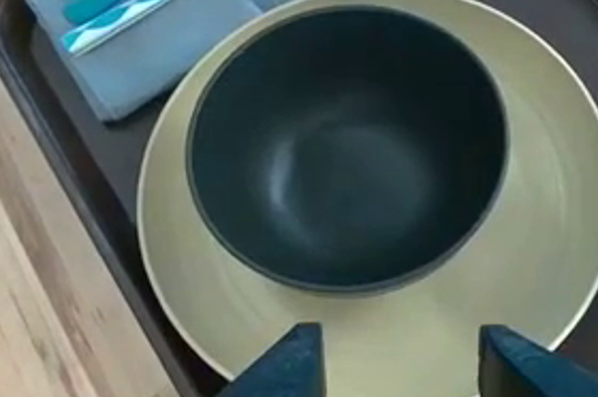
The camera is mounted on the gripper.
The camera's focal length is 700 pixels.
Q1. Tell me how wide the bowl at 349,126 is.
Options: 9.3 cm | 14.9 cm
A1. 14.9 cm

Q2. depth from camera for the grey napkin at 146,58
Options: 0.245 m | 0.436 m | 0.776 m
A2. 0.436 m

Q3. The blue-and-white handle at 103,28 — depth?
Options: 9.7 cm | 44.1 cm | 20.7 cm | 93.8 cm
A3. 44.1 cm

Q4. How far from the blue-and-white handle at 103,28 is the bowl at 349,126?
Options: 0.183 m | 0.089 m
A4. 0.183 m

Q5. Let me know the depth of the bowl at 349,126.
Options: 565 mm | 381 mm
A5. 381 mm

